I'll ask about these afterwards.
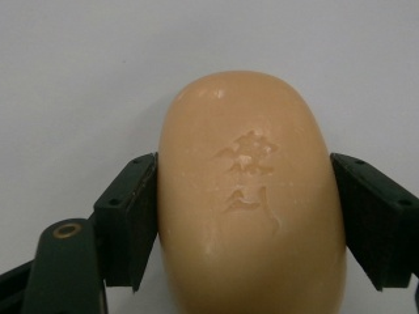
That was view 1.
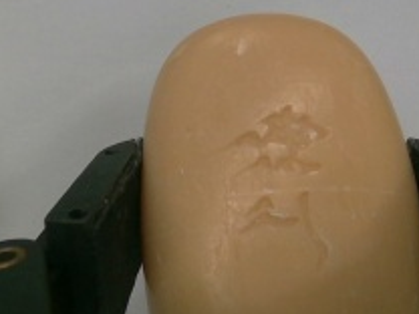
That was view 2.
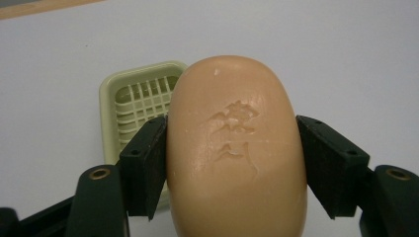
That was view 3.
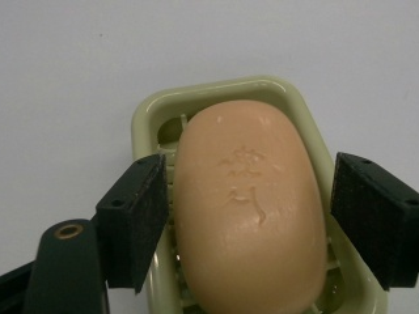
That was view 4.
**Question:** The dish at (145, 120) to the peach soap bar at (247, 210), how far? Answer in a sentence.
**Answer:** I get 7.6 cm.

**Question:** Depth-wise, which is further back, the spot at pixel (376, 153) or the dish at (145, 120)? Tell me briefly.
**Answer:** Farther: the spot at pixel (376, 153)

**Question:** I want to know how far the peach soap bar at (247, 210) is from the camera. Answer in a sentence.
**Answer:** It's 7.4 cm away.

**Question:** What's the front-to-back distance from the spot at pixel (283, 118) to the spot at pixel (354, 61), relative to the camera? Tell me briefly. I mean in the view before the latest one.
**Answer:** 16.9 cm, approximately.

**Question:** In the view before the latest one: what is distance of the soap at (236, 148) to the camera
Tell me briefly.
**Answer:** Somewhere near 7.6 cm.

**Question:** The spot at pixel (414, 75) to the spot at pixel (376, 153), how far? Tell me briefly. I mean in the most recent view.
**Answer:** Around 7.5 cm.

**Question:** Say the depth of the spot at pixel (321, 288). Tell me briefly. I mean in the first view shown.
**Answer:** Close to 7.4 cm.

